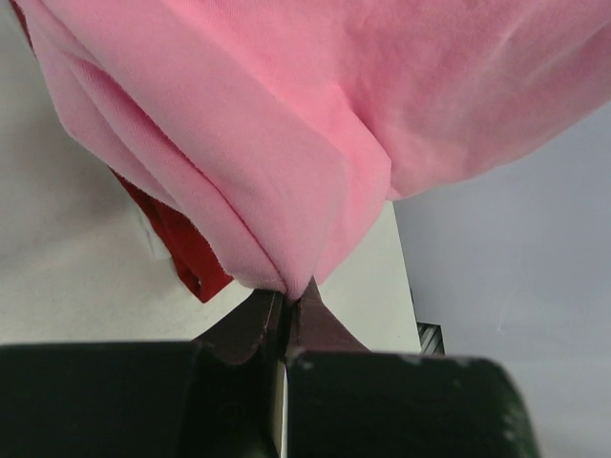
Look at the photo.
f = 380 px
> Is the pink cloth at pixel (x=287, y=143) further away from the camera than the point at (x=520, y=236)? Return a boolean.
False
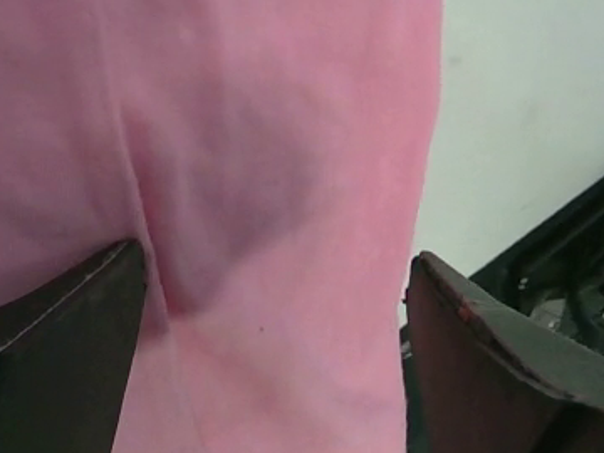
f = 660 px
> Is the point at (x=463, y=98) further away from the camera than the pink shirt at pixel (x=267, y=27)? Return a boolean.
True
